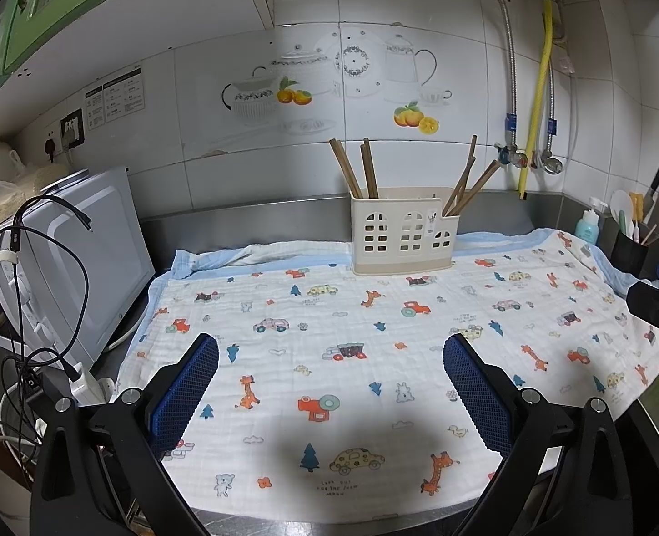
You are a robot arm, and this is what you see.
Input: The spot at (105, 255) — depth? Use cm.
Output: 35.3
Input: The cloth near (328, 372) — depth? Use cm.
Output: 32.3
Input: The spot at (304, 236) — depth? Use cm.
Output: 56.8
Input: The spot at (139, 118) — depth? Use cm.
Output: 42.1
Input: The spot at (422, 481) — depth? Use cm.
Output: 19.4
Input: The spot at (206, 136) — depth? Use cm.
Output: 46.9
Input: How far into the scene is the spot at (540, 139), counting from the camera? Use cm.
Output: 49.8
